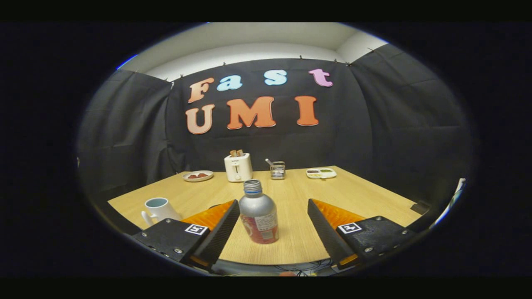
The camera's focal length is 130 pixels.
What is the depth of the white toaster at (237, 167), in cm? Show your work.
True size ≈ 15.6 cm
Edges: (225, 170), (251, 165)
Size in the image = √((251 - 225)² + (170 - 165)²) = 26 px
Distance from the camera = focal length × true size / size in the image = 130 × 15.6 / 26 = 78.0 cm
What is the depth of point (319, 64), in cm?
90.0
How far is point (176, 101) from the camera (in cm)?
98.0
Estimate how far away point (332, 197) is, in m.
0.453
